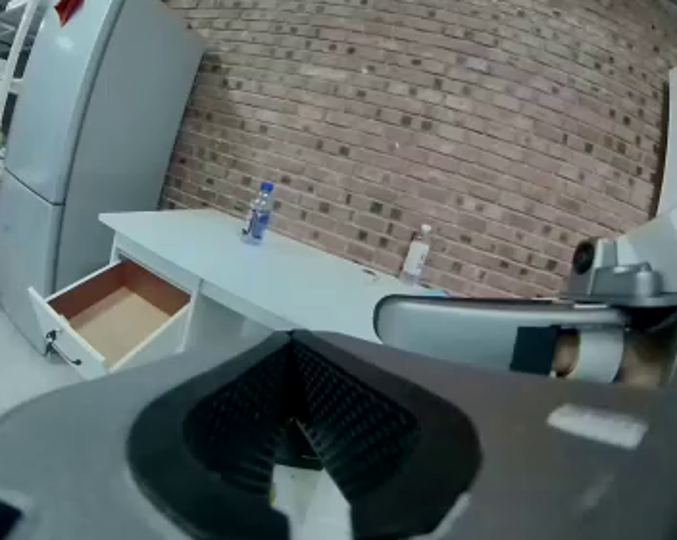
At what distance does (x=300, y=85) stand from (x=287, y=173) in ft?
1.270

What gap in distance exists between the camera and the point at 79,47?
510mm

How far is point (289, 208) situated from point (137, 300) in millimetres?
676

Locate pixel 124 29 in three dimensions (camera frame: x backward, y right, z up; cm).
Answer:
(-56.8, -69.5, 76.5)

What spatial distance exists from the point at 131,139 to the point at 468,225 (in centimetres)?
135.2

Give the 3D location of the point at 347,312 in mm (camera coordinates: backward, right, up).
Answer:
(-725, 22, -103)

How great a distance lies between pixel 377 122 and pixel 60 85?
1.183 m

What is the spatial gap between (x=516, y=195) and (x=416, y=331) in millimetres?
1148

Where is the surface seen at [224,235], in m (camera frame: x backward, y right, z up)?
(-0.920, -0.381, 0.107)

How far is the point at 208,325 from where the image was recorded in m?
0.770

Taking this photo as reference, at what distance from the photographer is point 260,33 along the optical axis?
98.8 centimetres

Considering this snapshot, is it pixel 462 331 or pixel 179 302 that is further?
pixel 179 302

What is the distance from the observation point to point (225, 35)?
1007 millimetres

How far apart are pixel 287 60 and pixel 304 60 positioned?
0.080 meters

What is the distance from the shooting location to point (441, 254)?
44.44 inches

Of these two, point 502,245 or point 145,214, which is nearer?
point 145,214

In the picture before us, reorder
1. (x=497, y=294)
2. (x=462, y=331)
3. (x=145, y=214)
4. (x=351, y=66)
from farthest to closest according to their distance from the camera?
(x=497, y=294)
(x=351, y=66)
(x=145, y=214)
(x=462, y=331)

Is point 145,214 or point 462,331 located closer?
point 462,331

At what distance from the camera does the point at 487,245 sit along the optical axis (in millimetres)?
1095

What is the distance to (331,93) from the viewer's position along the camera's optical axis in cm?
102.6

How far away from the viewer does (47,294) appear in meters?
0.764

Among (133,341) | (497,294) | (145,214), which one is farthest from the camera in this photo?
(497,294)

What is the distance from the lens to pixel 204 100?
110.1 cm
